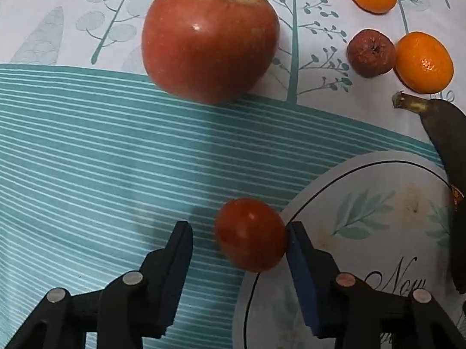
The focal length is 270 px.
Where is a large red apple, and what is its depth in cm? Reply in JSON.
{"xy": [209, 36], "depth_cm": 9.5}
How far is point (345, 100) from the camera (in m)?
0.151
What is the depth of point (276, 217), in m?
0.116
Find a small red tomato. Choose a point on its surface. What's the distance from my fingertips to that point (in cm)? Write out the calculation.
Where the fingertips would meet: pixel (234, 231), depth: about 13.1 cm
Small red tomato: pixel (250, 234), depth: about 10.8 cm
Ahead = object depth - fingertip depth = 10.8 - 13.1 = -2.3 cm
Right of the fingertips: about 0.7 cm
Down from the fingertips: about -0.5 cm
Distance = sqrt(ahead^2 + right^2 + down^2) = sqrt((-2.3)^2 + 0.7^2 + (-0.5)^2) = 2.5 cm
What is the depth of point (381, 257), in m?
0.137
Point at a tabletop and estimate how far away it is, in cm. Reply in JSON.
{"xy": [34, 180], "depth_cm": 13.0}
